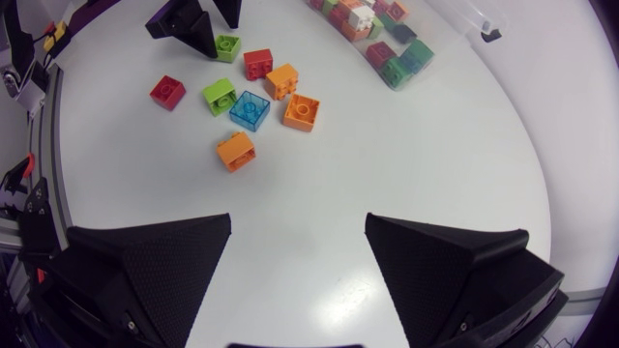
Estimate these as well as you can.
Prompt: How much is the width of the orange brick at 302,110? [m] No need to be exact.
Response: 0.03 metres

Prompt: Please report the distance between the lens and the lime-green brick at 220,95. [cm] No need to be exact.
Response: 21 centimetres

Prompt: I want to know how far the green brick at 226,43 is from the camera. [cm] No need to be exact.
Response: 24 centimetres

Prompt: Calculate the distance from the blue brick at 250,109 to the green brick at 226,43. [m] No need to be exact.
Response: 0.11 metres

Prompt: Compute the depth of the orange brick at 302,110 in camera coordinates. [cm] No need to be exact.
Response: 23 centimetres

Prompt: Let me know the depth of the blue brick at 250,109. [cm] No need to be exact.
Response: 22 centimetres

